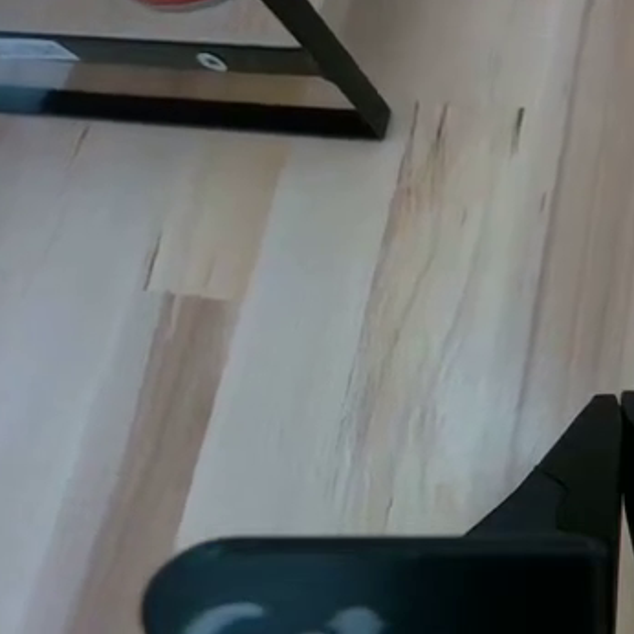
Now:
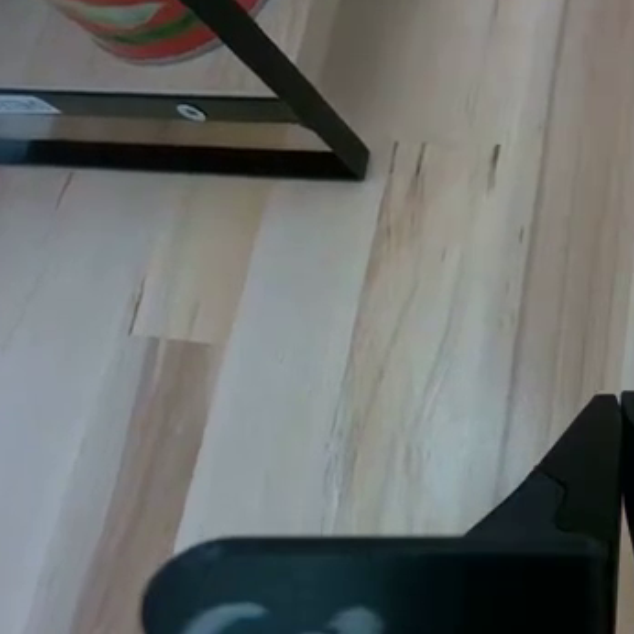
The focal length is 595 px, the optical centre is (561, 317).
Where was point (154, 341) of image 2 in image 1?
[170, 297]
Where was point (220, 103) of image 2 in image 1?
[242, 52]
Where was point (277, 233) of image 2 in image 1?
[295, 191]
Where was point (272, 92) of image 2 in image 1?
[295, 41]
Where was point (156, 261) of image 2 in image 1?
[172, 215]
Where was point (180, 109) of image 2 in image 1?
[200, 57]
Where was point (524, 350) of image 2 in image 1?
[543, 318]
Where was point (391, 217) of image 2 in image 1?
[411, 178]
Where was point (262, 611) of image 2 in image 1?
on the gripper
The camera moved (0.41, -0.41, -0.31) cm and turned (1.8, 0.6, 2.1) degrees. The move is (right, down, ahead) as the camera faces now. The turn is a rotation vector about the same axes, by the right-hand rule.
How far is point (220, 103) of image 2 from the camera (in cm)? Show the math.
Match in image 1: (242, 52)
Lens distortion: small
With the camera's turn undone = (242, 52) rotated by (-1.8, -0.6, -2.1) degrees = (229, 84)
Parallax in y = 84 - 103 = -19 px
Pixels from centre = 84 - 317 = -233 px
Depth = (focal length × move down - pixels from centre × move ahead) / parallax = (595 × (-0.41) - (-233) × (-0.31)) / (-19) = (-243.95 - 72.23) / (-19) = -316.18 / (-19) = 16.6 cm
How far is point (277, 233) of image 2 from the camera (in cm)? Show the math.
Match in image 1: (295, 191)
Lens distortion: small
With the camera's turn undone = (295, 191) rotated by (-1.8, -0.6, -2.1) degrees = (285, 220)
Parallax in y = 220 - 233 = -13 px
Pixels from centre = 220 - 317 = -97 px
Depth = (focal length × move down - pixels from centre × move ahead) / parallax = (595 × (-0.41) - (-97) × (-0.31)) / (-13) = (-243.95 - 30.07) / (-13) = -274.02 / (-13) = 21.1 cm
